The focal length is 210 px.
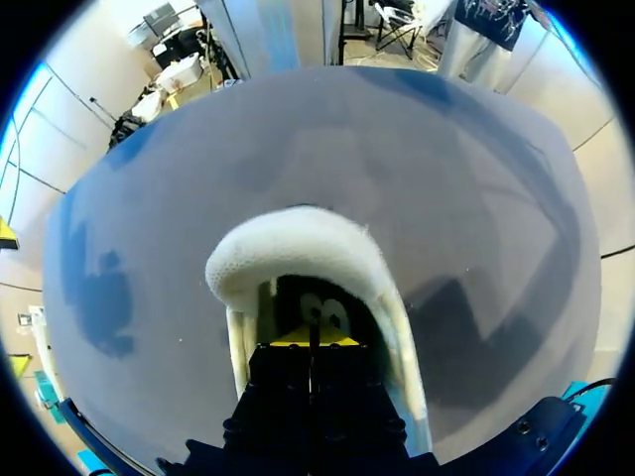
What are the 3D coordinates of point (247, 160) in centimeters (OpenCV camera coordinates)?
(-6.5, -7.9, 18.3)

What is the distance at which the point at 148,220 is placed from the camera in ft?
0.585

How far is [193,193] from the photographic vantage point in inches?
7.08

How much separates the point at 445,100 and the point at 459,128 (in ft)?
0.171

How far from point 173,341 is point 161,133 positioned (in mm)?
267

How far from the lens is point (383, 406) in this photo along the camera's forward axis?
0.051m

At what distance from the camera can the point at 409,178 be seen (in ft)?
0.561

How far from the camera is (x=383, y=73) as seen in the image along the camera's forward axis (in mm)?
202

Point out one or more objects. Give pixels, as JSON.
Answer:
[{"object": "padded collar", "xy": [298, 249]}]

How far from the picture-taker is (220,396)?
0.461 feet

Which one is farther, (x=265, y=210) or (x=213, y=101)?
(x=213, y=101)

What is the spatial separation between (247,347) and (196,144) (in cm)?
22.4

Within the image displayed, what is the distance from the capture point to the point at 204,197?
178 millimetres

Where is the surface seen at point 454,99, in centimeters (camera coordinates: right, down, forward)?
(19.4, -20.0, 19.2)

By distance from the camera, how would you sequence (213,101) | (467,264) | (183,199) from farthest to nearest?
(213,101)
(183,199)
(467,264)

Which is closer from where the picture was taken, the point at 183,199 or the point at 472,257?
the point at 472,257

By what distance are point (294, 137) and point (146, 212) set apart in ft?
0.610

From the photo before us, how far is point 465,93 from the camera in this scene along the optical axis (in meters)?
0.195
